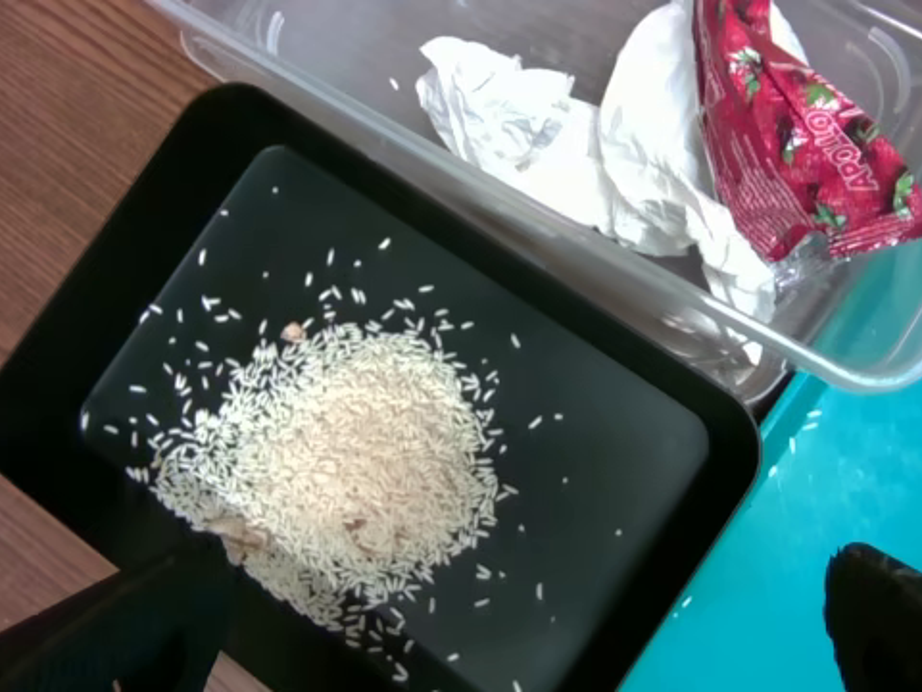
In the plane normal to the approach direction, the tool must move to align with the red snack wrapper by 9.5 centimetres right and 3.2 centimetres up.
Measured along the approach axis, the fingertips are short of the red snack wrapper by 14.3 centimetres.
